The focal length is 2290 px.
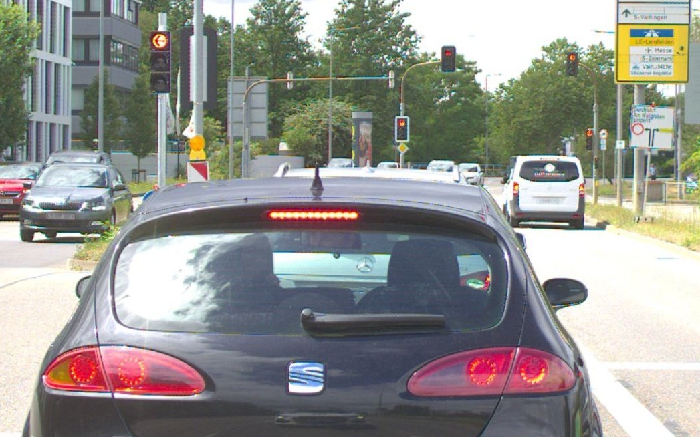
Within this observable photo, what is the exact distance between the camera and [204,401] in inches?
251

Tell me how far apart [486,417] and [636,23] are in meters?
61.4

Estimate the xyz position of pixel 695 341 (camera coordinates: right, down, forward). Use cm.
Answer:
(303, 107, 2001)

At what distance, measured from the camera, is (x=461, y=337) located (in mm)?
6866

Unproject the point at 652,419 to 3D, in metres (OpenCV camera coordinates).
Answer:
(1.82, 1.20, 13.75)

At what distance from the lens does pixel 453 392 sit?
6408 millimetres

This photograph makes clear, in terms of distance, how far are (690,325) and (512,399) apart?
15.6 metres

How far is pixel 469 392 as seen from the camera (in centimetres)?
641

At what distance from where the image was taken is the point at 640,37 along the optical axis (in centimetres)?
6717

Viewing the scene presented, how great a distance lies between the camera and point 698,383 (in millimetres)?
16184

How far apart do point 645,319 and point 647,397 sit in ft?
25.2

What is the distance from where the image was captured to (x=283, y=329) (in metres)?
6.85

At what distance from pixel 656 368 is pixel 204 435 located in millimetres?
11260

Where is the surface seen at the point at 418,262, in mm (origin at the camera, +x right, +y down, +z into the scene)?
(195, 123, 6542)

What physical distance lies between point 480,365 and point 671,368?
1107 cm

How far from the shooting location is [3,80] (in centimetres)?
6072

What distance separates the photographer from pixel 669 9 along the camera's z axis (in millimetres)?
67304

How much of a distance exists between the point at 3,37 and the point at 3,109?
200 cm
